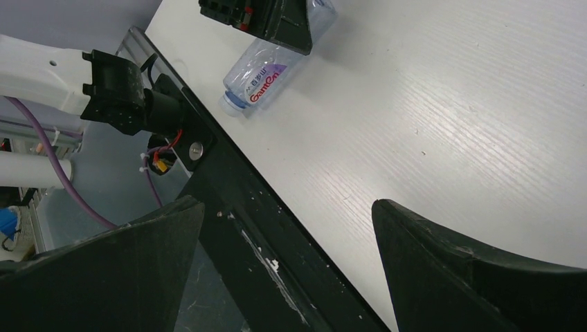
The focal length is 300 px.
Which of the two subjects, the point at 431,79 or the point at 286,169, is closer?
the point at 431,79

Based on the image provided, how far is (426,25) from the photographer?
29.9cm

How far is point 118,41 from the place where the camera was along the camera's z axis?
0.632 metres

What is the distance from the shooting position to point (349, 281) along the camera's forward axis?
0.306 metres

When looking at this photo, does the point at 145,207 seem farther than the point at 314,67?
Yes

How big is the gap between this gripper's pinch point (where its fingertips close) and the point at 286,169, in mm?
218

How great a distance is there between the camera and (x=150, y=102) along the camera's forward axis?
16.97 inches

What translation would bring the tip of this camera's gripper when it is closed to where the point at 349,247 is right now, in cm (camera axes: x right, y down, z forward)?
(6.3, 6.8, 16.0)

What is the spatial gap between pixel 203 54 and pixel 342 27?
246mm

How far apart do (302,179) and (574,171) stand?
0.239 meters

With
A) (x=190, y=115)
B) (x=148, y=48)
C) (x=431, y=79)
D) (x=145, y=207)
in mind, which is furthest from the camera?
(x=148, y=48)

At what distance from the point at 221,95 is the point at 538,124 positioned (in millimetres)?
378

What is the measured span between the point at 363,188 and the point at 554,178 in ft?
0.502

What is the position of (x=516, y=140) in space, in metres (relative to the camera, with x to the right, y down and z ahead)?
(0.187, -0.020, 0.245)

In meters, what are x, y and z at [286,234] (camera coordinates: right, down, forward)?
(-0.006, 0.082, 0.352)

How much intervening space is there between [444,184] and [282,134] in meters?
0.192

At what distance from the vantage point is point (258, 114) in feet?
1.327

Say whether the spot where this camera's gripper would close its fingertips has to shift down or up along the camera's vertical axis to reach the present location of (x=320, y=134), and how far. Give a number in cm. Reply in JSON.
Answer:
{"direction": "up", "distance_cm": 5.3}

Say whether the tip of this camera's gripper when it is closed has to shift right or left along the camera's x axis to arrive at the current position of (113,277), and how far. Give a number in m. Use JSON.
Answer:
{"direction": "left", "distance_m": 0.043}

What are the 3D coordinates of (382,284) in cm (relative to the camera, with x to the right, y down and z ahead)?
(8.8, 11.6, 28.7)

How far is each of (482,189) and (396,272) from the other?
18.5 cm

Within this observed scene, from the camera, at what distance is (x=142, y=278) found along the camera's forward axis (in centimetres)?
9.1

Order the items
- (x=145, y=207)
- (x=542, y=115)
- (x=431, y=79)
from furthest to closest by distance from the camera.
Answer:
(x=145, y=207)
(x=431, y=79)
(x=542, y=115)

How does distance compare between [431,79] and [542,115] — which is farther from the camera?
[431,79]

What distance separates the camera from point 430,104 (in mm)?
286

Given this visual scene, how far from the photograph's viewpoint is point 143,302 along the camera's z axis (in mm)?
92

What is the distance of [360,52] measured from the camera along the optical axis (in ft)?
1.098
